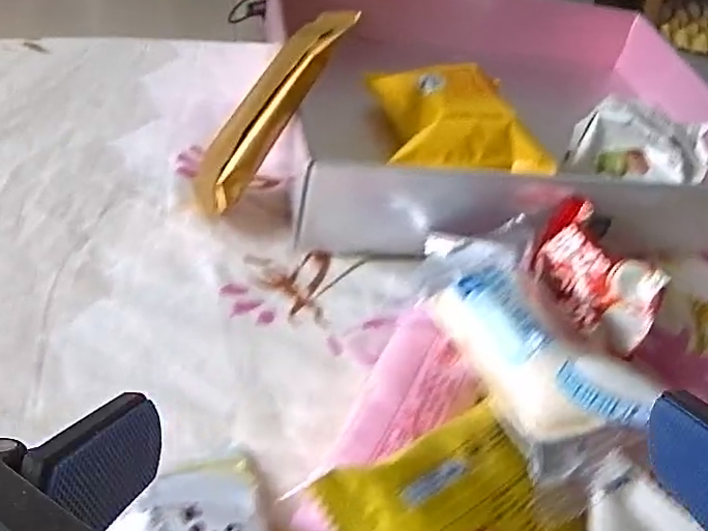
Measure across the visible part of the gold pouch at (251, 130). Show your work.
Real size ≈ 10.2 cm
Endpoints: (200, 211), (328, 13)
Size in the image = √((328 - 200)² + (211 - 13)²) = 236 px
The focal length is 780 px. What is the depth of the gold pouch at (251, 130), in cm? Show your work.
Depth = focal length · real size / size in the image = 780 · 10.2 / 236 = 33.7 cm
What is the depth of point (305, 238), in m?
0.319
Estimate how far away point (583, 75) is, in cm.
50.8
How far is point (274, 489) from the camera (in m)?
0.241
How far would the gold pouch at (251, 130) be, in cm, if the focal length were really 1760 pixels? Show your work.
Depth = focal length · real size / size in the image = 1760 · 10.2 / 236 = 76.1 cm
